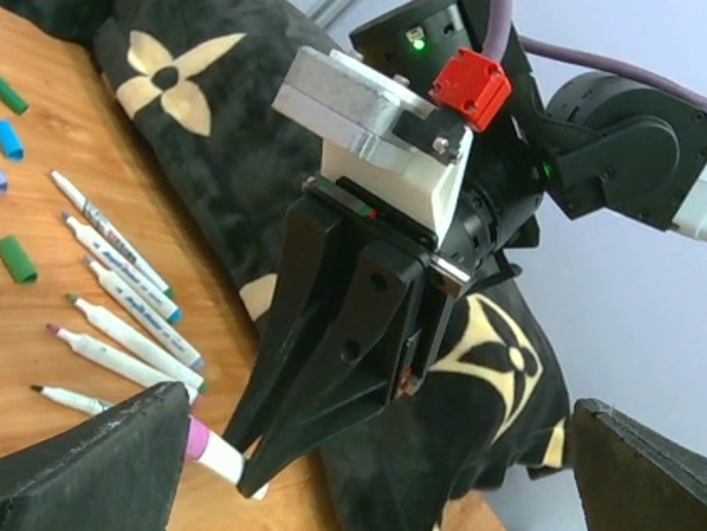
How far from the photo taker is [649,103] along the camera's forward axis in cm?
30.1

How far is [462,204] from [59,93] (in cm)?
46.4

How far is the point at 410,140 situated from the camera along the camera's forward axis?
21.5 cm

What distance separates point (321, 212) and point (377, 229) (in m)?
0.023

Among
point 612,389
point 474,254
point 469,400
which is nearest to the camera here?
point 474,254

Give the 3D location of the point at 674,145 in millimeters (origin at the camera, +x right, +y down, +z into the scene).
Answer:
(145, -54, 294)

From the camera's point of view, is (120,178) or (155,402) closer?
(155,402)

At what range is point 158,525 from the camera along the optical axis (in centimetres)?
12.9

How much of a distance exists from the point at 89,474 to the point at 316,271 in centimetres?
16.5

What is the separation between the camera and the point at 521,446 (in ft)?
2.059

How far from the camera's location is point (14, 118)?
1.735 ft

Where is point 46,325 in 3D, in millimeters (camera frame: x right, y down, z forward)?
(-185, 36, 400)

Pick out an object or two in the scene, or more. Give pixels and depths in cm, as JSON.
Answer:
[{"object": "cushion", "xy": [170, 103], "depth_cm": 63.4}]

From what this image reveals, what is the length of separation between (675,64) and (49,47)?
0.684 meters

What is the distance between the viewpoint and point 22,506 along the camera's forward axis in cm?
8.2

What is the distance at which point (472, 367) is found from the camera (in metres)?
0.494

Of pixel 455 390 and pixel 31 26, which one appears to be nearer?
pixel 455 390

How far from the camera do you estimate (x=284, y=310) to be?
272mm
